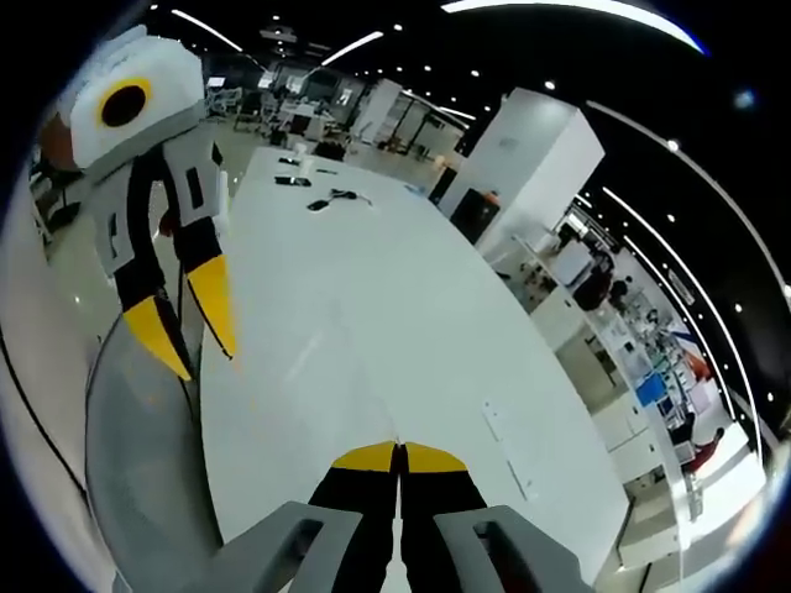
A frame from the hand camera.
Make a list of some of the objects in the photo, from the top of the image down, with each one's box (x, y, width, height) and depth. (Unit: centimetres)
- white pillar: [351, 79, 51, 63]; 513.8 cm
- white pillar: [439, 89, 165, 164]; 207.7 cm
- black office chair: [269, 128, 18, 19]; 365.3 cm
- black office chair: [314, 141, 32, 21]; 403.0 cm
- white cabinet: [530, 288, 56, 64]; 213.9 cm

